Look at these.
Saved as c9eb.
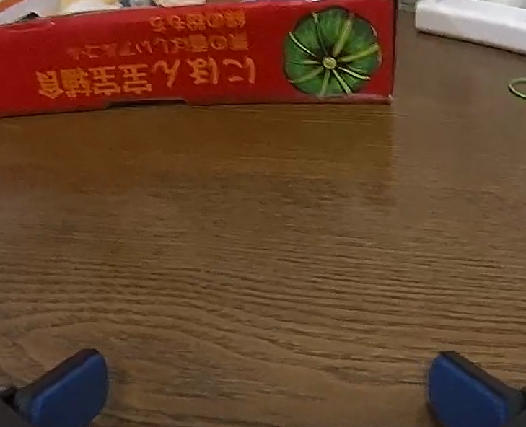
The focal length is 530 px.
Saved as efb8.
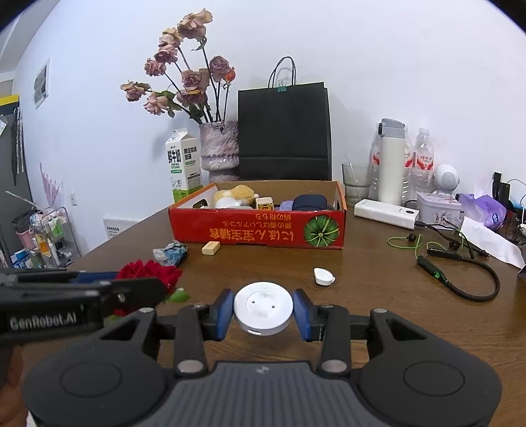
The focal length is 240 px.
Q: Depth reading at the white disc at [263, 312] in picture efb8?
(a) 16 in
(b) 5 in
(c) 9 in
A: b
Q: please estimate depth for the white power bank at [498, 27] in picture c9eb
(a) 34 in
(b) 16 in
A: b
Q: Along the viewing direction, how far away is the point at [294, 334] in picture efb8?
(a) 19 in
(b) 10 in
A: b
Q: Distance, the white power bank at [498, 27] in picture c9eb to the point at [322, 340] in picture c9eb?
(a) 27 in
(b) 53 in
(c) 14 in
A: c
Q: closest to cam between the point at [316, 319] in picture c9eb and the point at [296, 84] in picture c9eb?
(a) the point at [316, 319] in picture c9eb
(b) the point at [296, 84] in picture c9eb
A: a
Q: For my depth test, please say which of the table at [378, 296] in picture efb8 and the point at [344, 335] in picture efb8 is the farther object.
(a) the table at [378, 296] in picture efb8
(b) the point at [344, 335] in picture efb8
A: a
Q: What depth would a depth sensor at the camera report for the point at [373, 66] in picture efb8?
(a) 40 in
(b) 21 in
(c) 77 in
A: b
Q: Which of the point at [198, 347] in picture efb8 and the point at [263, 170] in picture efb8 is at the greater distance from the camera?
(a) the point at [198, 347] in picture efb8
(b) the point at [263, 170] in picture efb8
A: b
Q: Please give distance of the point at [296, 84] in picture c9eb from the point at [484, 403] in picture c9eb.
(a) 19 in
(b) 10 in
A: b
